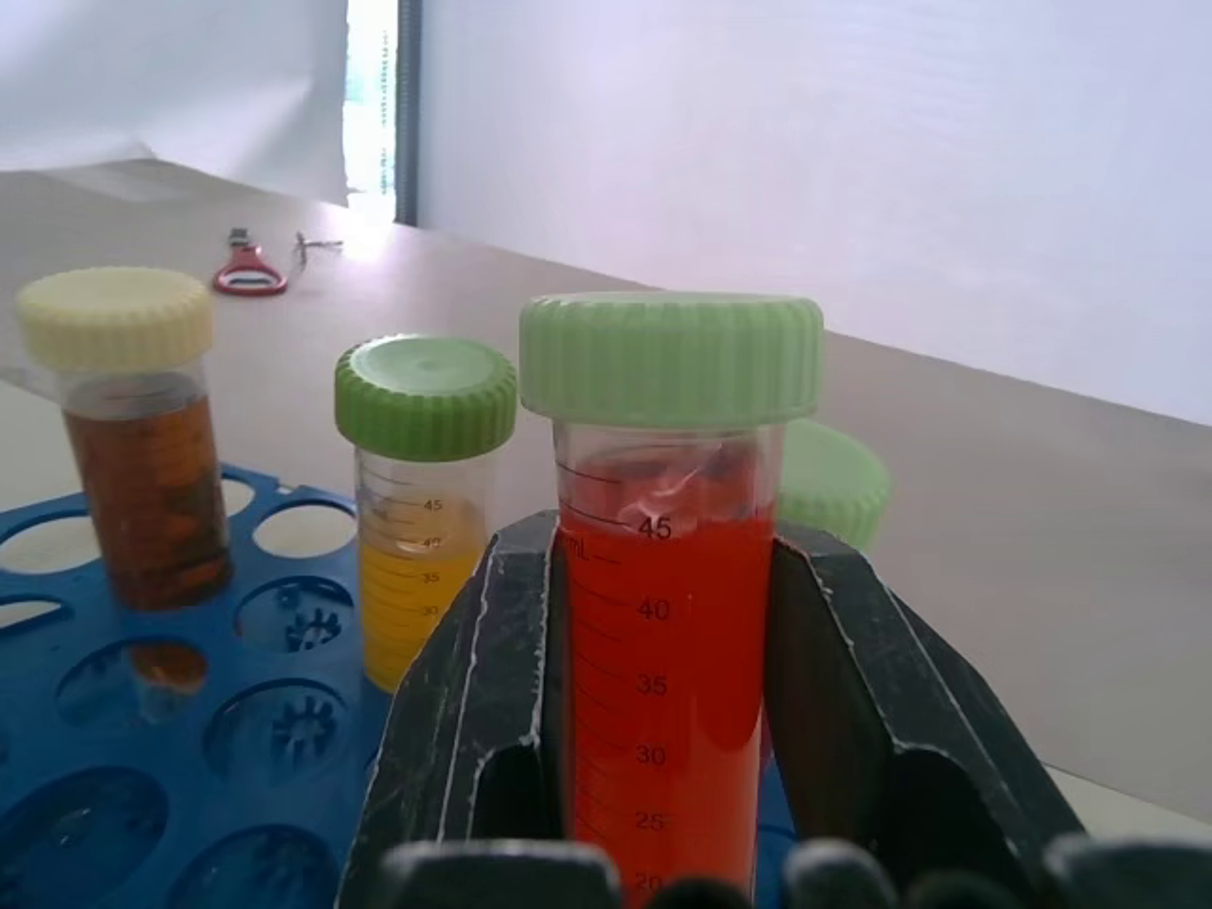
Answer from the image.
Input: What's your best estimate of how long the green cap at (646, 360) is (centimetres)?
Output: 3.2 cm
